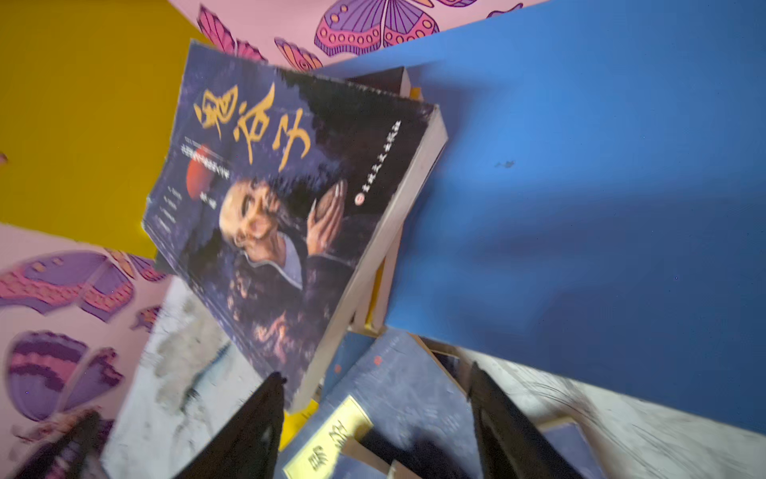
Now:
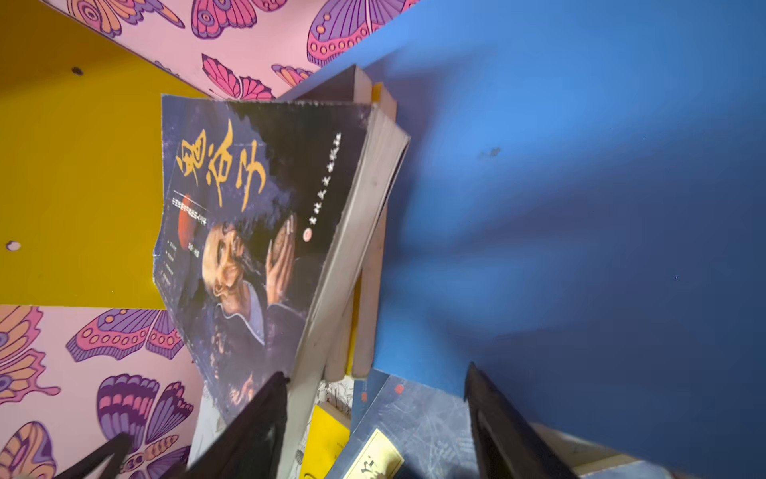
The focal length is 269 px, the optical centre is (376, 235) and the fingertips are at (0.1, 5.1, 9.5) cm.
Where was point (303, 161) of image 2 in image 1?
[356, 137]
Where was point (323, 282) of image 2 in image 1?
[373, 239]
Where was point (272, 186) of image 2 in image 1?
[318, 153]
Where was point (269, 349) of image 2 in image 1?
[309, 292]
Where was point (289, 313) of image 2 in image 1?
[334, 262]
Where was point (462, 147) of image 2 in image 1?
[482, 155]
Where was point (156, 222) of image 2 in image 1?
[155, 166]
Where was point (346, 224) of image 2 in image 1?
[398, 195]
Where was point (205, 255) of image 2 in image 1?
[224, 206]
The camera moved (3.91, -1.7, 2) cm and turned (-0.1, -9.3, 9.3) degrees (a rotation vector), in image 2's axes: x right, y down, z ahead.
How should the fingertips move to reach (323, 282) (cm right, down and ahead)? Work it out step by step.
In image 1: (373, 239)
Lens distortion: small
With the camera's turn undone = (373, 239) rotated by (0.1, 9.3, -9.3) degrees = (417, 235)
Parallax in x = 417 - 323 = 94 px
Pixels from centre = 417 - 376 = 41 px
Depth = (focal length * move right - pixels from centre * move ahead) / parallax = (269 * 3.91 - 41 * 2) / 94 = (1051.79 - 82) / 94 = 969.79 / 94 = 10.3 cm
Right of the camera = (x - centre x) * depth / focal length = (323 - 376) * 10.3 / 269 = -2.0 cm
Down from the camera = (y - centre y) * depth / focal length = (282 - 235) * 10.3 / 269 = 1.8 cm
Offset = (right, down, depth) - fingertips = (-2.0, 1.8, 10.3) - (0.1, 5.1, 9.5) = (-2.1, -3.3, 0.8) cm
Is that point where the fingertips would close? no
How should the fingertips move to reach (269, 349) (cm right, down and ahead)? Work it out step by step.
In image 1: (309, 292)
Lens distortion: small
With the camera's turn undone = (309, 292) rotated by (0.1, 9.3, -9.3) degrees = (363, 297)
Parallax in x = 363 - 269 = 94 px
Pixels from centre = 363 - 376 = -13 px
Depth = (focal length * move right - pixels from centre * move ahead) / parallax = (269 * 3.91 - (-13) * 2) / 94 = (1051.79 - (-26)) / 94 = 1077.79 / 94 = 11.5 cm
Right of the camera: about -4.6 cm
Down from the camera: about 4.6 cm
Offset = (right, down, depth) - fingertips = (-4.6, 4.6, 11.5) - (0.1, 5.1, 9.5) = (-4.7, -0.5, 2.0) cm
Is that point where the fingertips would close? no
